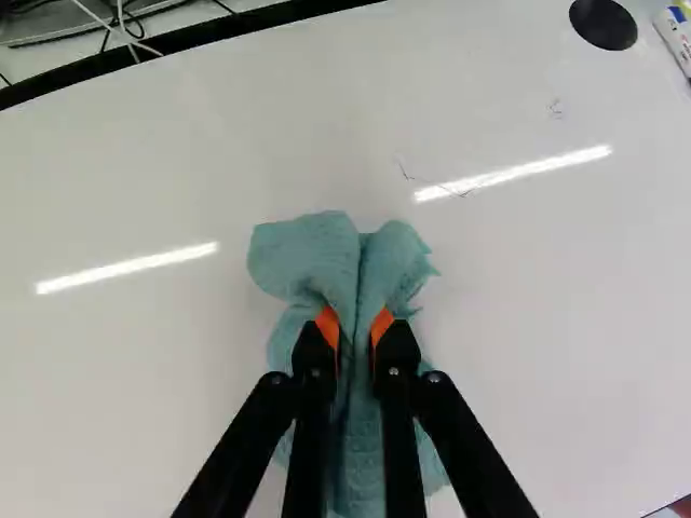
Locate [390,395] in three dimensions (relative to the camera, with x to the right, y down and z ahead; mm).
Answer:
(16, 56, 115)

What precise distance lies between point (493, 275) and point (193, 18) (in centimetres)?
45.5

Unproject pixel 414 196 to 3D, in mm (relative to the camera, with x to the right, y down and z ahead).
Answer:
(60, -74, 265)

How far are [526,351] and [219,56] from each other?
0.460m

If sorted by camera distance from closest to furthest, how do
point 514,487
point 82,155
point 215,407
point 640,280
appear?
point 514,487 < point 215,407 < point 640,280 < point 82,155

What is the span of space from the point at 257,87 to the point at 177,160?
4.74 inches

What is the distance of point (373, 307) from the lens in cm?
14.4

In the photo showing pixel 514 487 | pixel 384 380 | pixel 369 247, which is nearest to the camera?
pixel 514 487

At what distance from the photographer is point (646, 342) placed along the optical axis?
0.239m

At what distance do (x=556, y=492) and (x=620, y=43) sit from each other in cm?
50.3

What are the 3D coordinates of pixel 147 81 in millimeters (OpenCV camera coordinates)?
(-243, -220, 293)

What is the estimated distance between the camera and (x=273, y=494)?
0.708ft

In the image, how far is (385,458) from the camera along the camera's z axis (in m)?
0.091

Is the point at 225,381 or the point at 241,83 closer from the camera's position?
the point at 225,381

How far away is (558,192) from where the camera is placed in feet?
0.872

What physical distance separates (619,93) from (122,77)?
584 mm

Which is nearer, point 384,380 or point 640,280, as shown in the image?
point 384,380

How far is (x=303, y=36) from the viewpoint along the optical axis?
301 mm

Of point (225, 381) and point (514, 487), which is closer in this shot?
point (514, 487)

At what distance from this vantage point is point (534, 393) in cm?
23.2

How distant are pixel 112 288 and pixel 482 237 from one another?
1.206 ft

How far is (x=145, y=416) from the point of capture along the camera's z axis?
0.743ft

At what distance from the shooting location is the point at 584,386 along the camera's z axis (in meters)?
0.233
